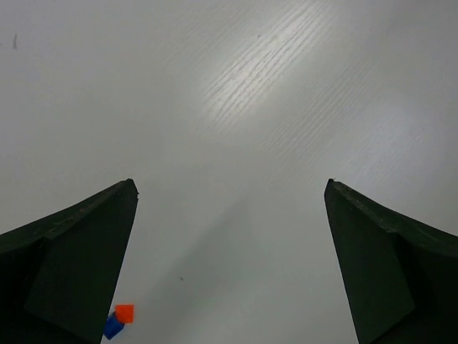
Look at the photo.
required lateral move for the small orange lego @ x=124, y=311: Left
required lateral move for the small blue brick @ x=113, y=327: Left
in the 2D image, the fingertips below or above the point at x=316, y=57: Below
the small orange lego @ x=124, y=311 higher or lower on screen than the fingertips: Lower
